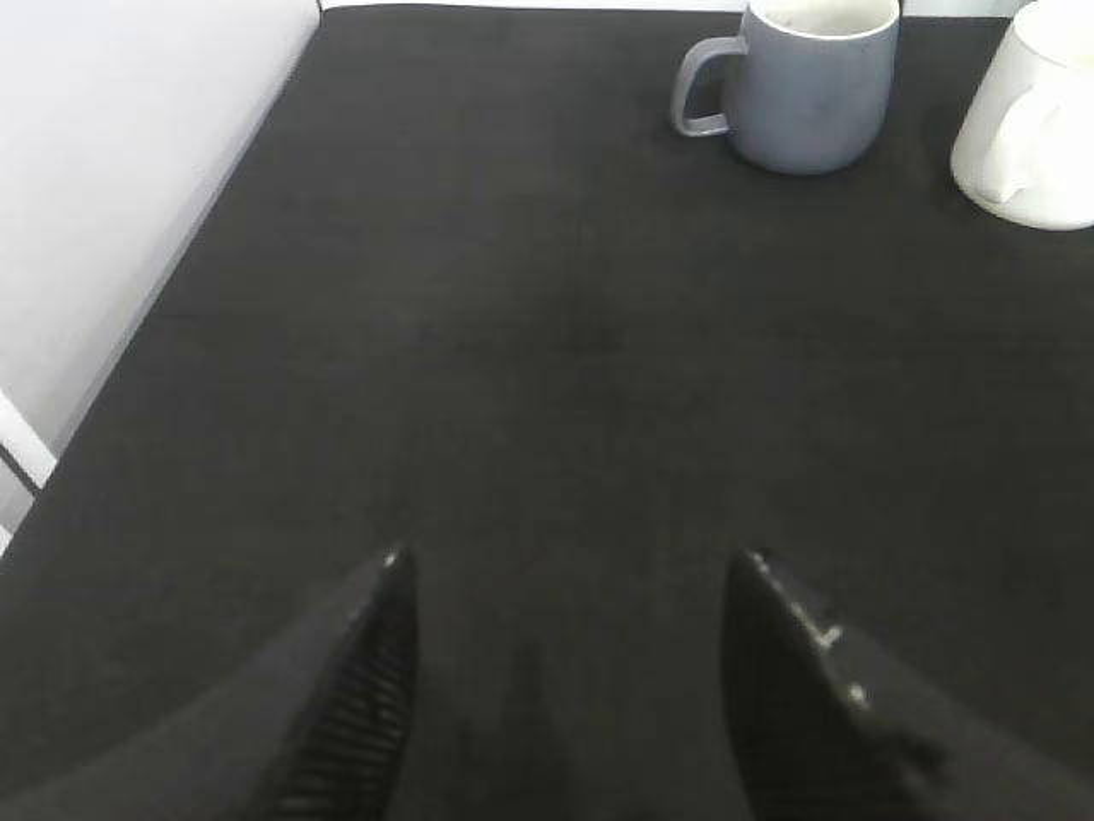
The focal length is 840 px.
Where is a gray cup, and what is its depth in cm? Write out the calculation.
Location: (800, 77)
Edges: (674, 88), (889, 88)
Size in the image = 889 - 674 = 215 px
True size: about 11.2 cm
Depth = focal length * true size / size in the image = 840 * 11.2 / 215 = 43.8 cm
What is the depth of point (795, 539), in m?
0.322
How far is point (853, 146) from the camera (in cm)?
46.1
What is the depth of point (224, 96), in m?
0.521
